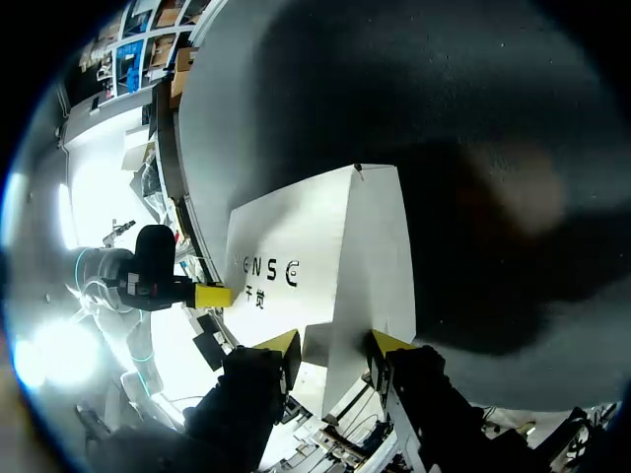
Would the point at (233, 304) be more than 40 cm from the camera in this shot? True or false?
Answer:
false
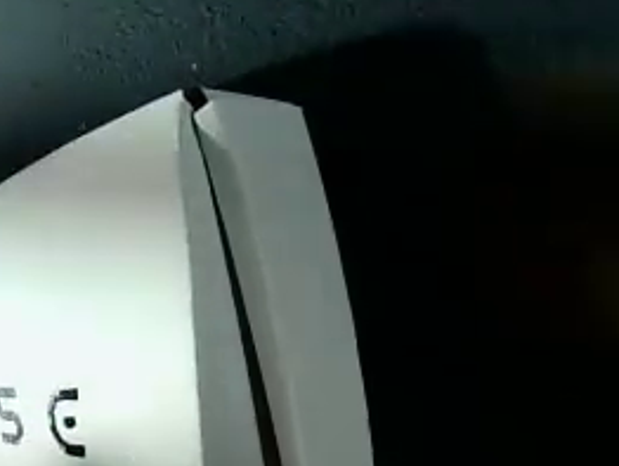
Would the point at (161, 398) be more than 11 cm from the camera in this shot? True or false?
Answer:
false
